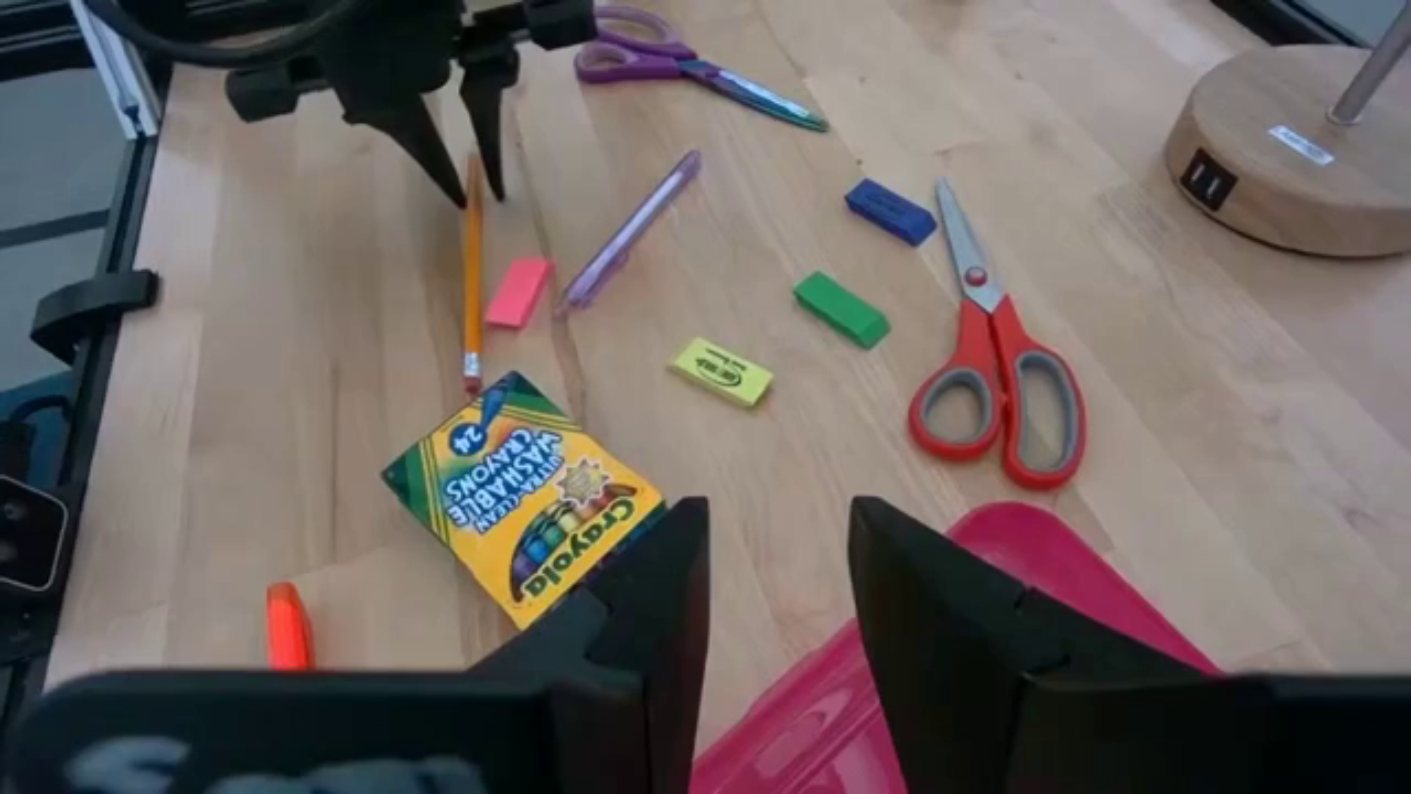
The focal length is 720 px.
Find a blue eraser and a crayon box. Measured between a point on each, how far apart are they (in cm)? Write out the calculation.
Blue eraser: pixel (874, 201), depth ~ 39.3 cm
Crayon box: pixel (521, 495), depth ~ 28.3 cm
Offset in the image plane ~ 22.1 cm
Depth offset = 39.3 - 28.3 = 11.0 cm
Total distance = sqrt(offset in the image plane**2 + depth offset**2) = sqrt(22.1**2 + 11.0**2) = 24.7 cm
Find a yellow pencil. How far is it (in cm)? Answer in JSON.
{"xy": [472, 173], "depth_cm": 42.9}
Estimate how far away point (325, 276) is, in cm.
39.0
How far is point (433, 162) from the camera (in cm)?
38.4
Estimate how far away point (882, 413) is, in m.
0.325
